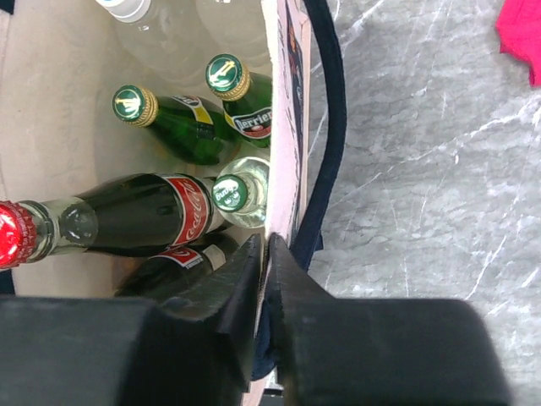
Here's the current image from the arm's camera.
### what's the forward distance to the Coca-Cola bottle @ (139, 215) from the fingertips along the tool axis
0.046 meters

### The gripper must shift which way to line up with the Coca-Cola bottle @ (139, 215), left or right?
left

